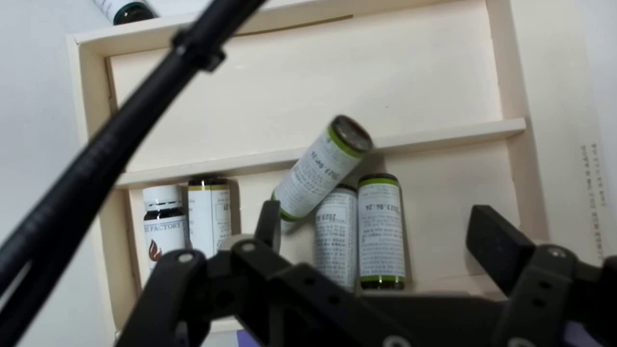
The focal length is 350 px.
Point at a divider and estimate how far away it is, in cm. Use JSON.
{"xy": [458, 136], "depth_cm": 20.0}
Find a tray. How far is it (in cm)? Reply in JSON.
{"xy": [337, 82], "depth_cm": 22.2}
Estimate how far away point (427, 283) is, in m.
0.220
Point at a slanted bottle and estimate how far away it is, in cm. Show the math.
Pixel: (322, 168)
Endpoints: (299, 158), (333, 189)
Span in pixels = √((333 − 299)² + (189 − 158)²) = 46 px
True span ≈ 2.5 cm
Distance = focal length × true span ÷ span in pixels = 350 × 2.5 ÷ 46 = 19.0 cm
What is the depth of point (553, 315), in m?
0.080
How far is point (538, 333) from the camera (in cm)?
7.2
